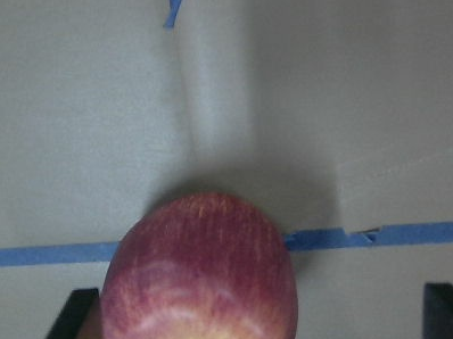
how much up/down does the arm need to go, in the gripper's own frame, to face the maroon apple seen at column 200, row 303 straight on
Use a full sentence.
In the tool frame, the up-or-down offset from the tool line to the maroon apple seen at column 200, row 303 is 9 mm down.
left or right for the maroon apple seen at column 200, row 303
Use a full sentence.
To reach the maroon apple seen at column 200, row 303, the hand has to go left.
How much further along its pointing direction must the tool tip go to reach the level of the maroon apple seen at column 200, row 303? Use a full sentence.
The fingertips would come level with the maroon apple seen at column 200, row 303 after a forward move of 14 mm.
